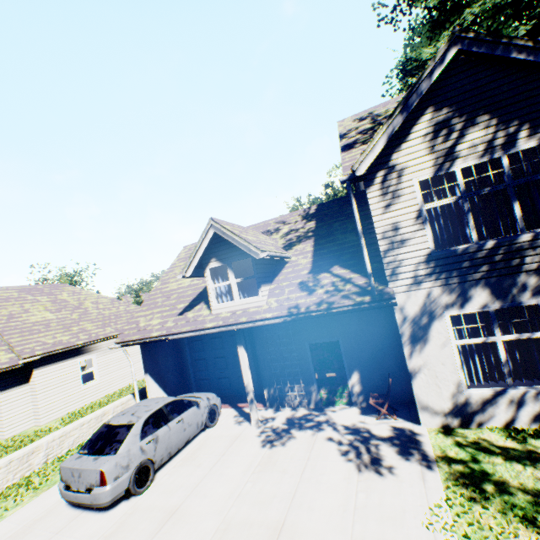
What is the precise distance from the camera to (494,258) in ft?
21.1

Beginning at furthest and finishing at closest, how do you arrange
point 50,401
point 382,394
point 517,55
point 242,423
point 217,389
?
point 50,401
point 217,389
point 242,423
point 382,394
point 517,55

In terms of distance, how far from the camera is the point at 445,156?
678cm

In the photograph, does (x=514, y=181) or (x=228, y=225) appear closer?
(x=514, y=181)

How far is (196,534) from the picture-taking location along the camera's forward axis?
5.14 metres

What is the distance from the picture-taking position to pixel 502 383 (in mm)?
8375

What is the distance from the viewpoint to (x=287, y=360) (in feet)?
31.9

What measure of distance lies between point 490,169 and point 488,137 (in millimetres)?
765

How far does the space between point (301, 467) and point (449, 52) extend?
1033cm

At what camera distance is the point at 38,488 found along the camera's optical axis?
7.82 metres

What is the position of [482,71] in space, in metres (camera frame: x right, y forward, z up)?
(5.09, 6.47, 4.76)

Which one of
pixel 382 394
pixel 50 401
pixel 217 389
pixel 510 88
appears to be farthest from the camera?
pixel 50 401

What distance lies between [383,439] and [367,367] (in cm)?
220

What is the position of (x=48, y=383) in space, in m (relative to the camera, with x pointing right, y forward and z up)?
(-11.41, 13.91, -5.85)

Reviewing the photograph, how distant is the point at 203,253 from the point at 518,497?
916 cm

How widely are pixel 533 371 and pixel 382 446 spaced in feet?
13.3

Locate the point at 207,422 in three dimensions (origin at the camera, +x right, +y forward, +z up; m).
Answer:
(-2.14, 9.20, -5.19)

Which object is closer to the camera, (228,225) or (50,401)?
(228,225)

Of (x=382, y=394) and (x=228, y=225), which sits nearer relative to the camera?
(x=382, y=394)

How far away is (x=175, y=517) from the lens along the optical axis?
223 inches

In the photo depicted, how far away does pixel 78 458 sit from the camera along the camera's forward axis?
6652 mm

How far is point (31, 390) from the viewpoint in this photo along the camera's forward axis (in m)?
13.6

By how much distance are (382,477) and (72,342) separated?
54.6ft
